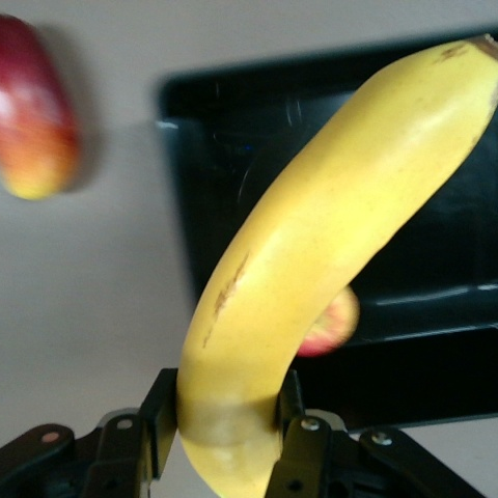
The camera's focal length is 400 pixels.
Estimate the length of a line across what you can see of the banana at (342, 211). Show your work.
True span ~ 15.5 cm
Edge pixels: (191, 462), (443, 45)
Apparent span = sqrt((443 - 191)**2 + (462 - 45)**2) = 487 px
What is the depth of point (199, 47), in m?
0.298
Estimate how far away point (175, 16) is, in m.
0.292
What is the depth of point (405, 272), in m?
0.345
